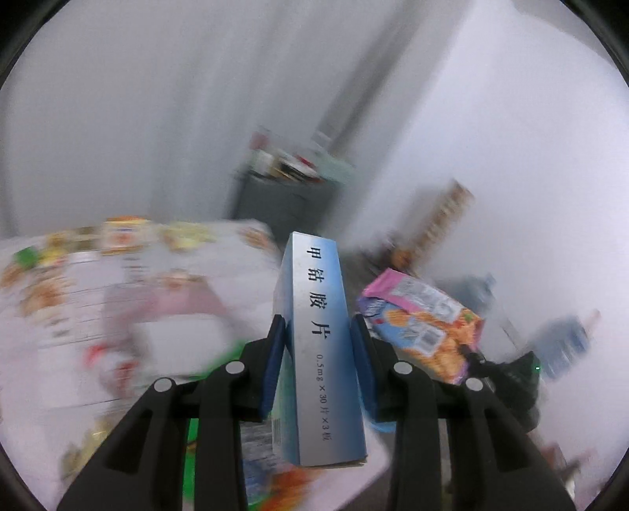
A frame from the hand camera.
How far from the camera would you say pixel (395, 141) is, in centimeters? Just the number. 115.4
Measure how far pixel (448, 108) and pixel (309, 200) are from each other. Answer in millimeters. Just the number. 1071
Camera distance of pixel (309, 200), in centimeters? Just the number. 123.6
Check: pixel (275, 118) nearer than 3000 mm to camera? yep
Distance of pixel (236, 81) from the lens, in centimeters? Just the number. 70.7
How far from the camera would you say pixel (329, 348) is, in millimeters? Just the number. 101
